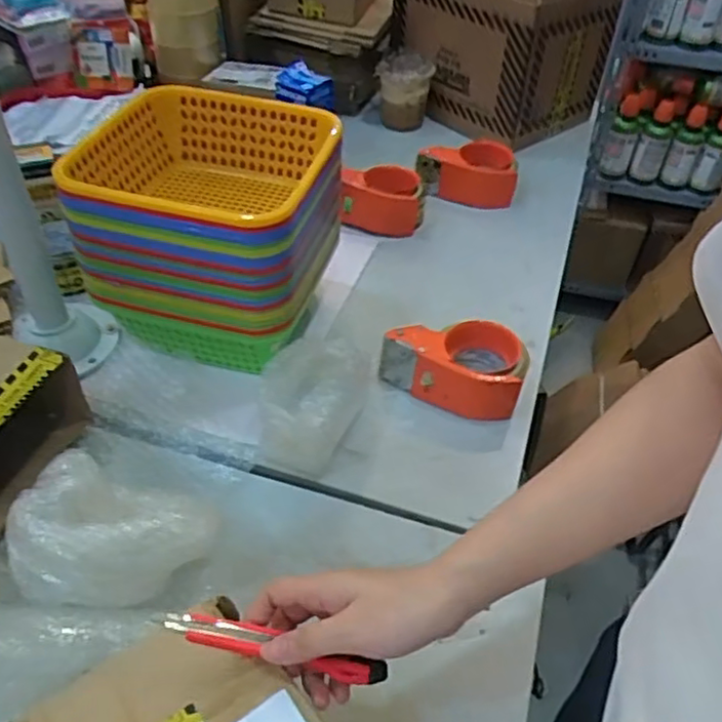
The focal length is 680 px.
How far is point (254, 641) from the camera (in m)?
0.407
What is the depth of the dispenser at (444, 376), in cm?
69.8
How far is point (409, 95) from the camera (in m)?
1.102
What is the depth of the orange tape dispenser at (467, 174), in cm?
98.2
